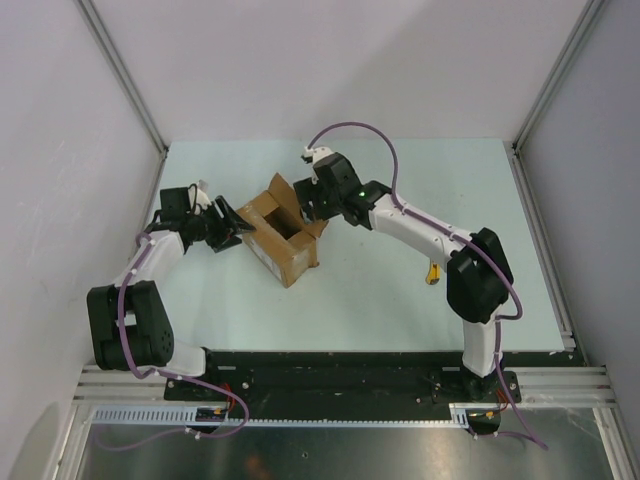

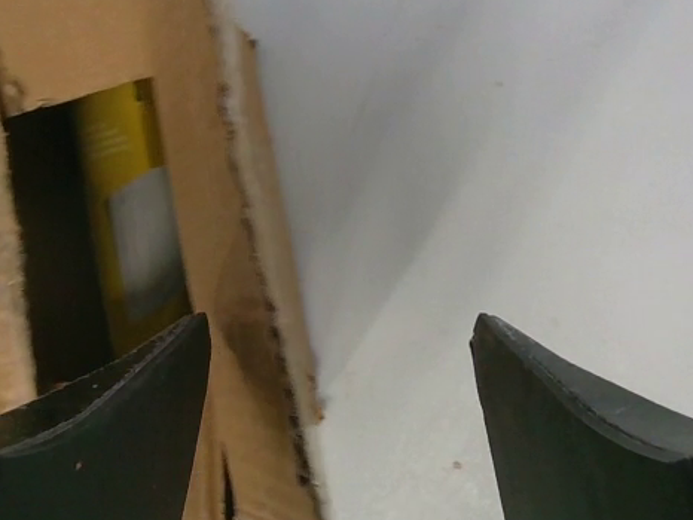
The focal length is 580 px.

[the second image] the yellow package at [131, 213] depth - 28 centimeters.
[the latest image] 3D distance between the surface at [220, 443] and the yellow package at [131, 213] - 14 centimeters.
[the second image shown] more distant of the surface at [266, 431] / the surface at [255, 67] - The surface at [255, 67].
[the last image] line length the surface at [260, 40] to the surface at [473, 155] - 13 centimeters.
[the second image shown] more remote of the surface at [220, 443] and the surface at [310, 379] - The surface at [310, 379].
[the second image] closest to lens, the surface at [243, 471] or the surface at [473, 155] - The surface at [243, 471].
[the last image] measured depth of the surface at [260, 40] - 32 centimeters.
